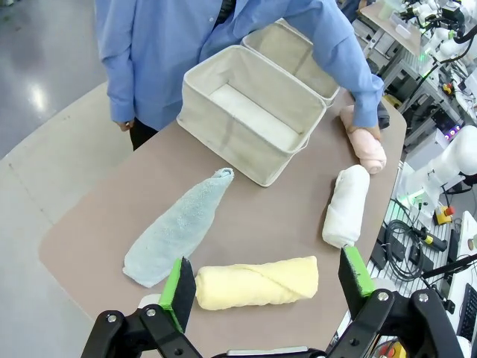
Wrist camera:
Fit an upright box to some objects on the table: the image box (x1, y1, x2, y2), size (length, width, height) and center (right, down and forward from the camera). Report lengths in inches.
1. light blue rolled towel: [123, 169, 234, 288], [7.5, 3.0, 7.7], [-4.1, 3.4, 16.2] in
2. white rolled towel: [322, 165, 370, 248], [8.0, 3.3, 3.2], [9.8, 2.6, 24.0] in

